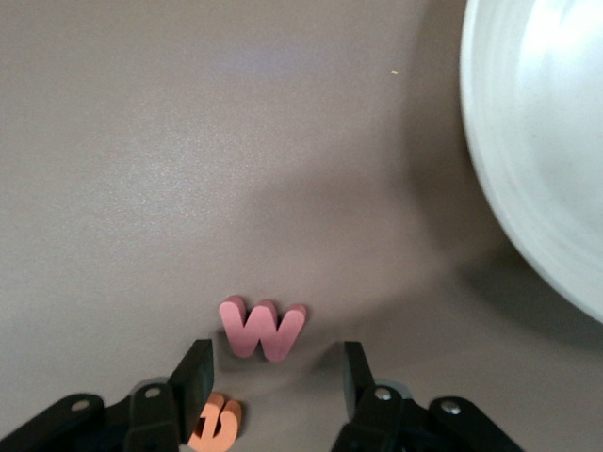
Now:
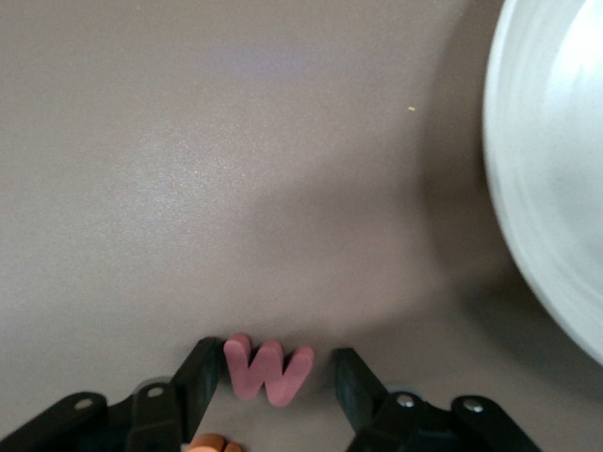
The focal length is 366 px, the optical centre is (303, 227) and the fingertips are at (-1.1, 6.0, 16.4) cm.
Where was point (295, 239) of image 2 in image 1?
[297, 227]
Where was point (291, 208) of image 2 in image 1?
[291, 198]
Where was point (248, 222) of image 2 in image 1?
[248, 212]
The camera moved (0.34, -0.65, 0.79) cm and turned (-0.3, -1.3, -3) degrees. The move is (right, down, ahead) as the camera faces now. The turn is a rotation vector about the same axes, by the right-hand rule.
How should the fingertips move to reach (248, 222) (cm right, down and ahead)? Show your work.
Same point in image 1: (248, 212)
Lens distortion: small
With the camera's turn undone = (248, 212) rotated by (0.3, 1.3, 3) degrees = (257, 207)
Shift in y = 207 - 222 = -15 px
Pixels from centre = 207 - 227 = -20 px
Depth = (focal length * move down - pixels from centre * move ahead) / shift = (366 * (-0.65) - (-20) * 0.79) / (-15) = (-237.9 - (-15.8)) / (-15) = -222.1 / (-15) = 14.8 cm
Right of the camera = (x - centre x) * depth / focal length = (248 - 303) * 14.8 / 366 = -2.2 cm
Down from the camera = (y - centre y) * depth / focal length = (222 - 227) * 14.8 / 366 = -0.2 cm
Offset = (right, down, depth) - fingertips = (-2.2, -0.2, 14.8) - (-1.1, 6.0, 16.4) = (-1.1, -6.2, -1.6) cm
Between the fingers? no
